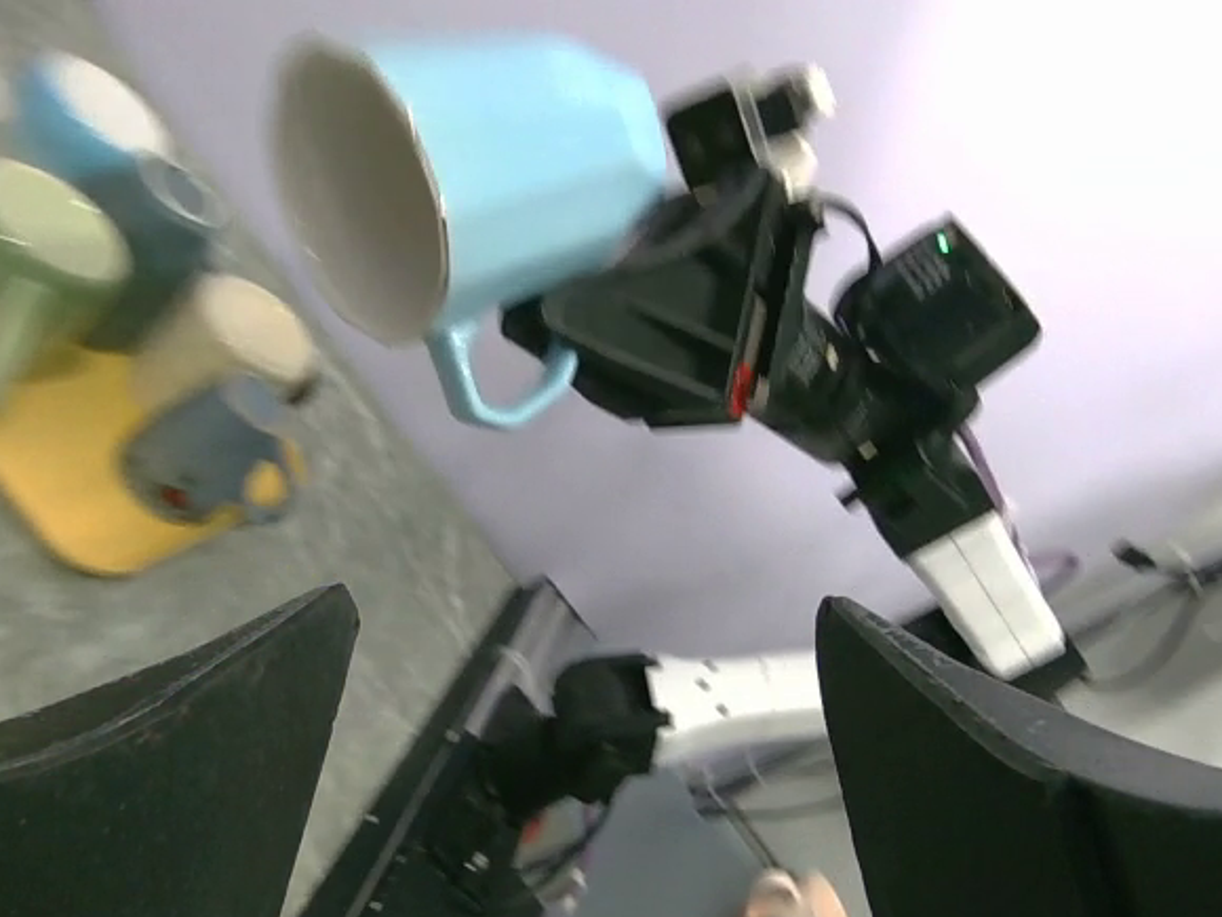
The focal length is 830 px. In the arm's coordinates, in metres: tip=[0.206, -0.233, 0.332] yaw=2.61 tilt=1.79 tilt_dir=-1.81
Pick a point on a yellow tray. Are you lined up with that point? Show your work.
Yellow tray: pixel (47, 447)
Where the gripper would land if it went straight down: left of the image
Error right in the image ≈ -0.110 m (as if seen from straight overhead; perspective puts the point's pixel right of the landing spot)
Error up in the image ≈ 0.287 m
Image right, in the arm's axes = (cos(yaw), sin(yaw)) = (cos(2.61), sin(2.61)) = (-0.862, 0.507)
Image up, in the arm's axes = (-sin(yaw), cos(yaw)) = (-0.507, -0.862)
Move = error right × image right + error up × image up = -0.110 × (-0.862, 0.507) + 0.287 × (-0.507, -0.862) = (-0.051, -0.303) m
New position = tip + move = (0.206, -0.233) + (-0.051, -0.303) = (0.155, -0.536) m
Length of the move = √((-0.051)² + (-0.303)²) = 0.307 m
Lined up (within 0.02 m)? 0.307 ≥ 0.02, so no
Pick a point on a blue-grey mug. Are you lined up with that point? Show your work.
Blue-grey mug: pixel (190, 462)
Where the gripper would land if it went straight down: left of the image
Error right in the image ≈ -0.054 m (as if seen from straight overhead; perspective puts the point's pixel right of the landing spot)
Error up in the image ≈ 0.306 m
Image right, in the arm's axes = (cos(yaw), sin(yaw)) = (cos(2.61), sin(2.61)) = (-0.862, 0.507)
Image up, in the arm's axes = (-sin(yaw), cos(yaw)) = (-0.507, -0.862)
Move = error right × image right + error up × image up = -0.054 × (-0.862, 0.507) + 0.306 × (-0.507, -0.862) = (-0.109, -0.291) m
New position = tip + move = (0.206, -0.233) + (-0.109, -0.291) = (0.097, -0.524) m
Length of the move = √((-0.109)² + (-0.291)²) = 0.311 m
Lined up (within 0.02 m)? 0.311 ≥ 0.02, so no
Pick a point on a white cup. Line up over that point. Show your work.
White cup: pixel (228, 327)
Where the gripper would land if it went straight down: left of the image
Error right in the image ≈ -0.097 m (as if seen from straight overhead; perspective puts the point's pixel right of the landing spot)
Error up in the image ≈ 0.371 m
Image right, in the arm's axes = (cos(yaw), sin(yaw)) = (cos(2.61), sin(2.61)) = (-0.862, 0.507)
Image up, in the arm's axes = (-sin(yaw), cos(yaw)) = (-0.507, -0.862)
Move = error right × image right + error up × image up = -0.097 × (-0.862, 0.507) + 0.371 × (-0.507, -0.862) = (-0.104, -0.369) m
New position = tip + move = (0.206, -0.233) + (-0.104, -0.369) = (0.102, -0.602) m
Length of the move = √((-0.104)² + (-0.369)²) = 0.383 m
Lined up to begin with (within 0.02 m)? 0.383 ≥ 0.02, so no
